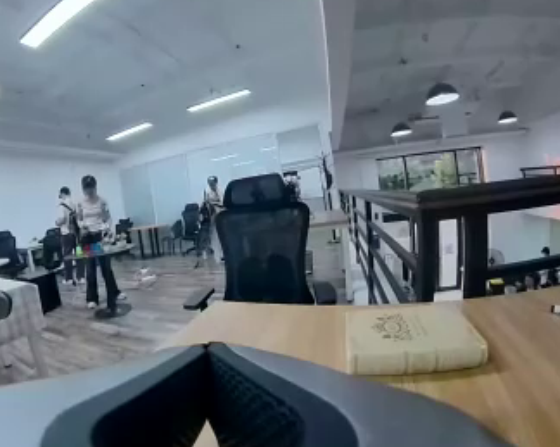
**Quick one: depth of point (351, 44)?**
That's 190 cm.

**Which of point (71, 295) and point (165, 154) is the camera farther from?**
Point (165, 154) sits farther back.

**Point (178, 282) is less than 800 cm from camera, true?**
Yes.

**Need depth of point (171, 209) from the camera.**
Roughly 588 cm from the viewpoint.

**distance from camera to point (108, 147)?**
About 557 cm.

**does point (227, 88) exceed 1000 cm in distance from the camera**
No.

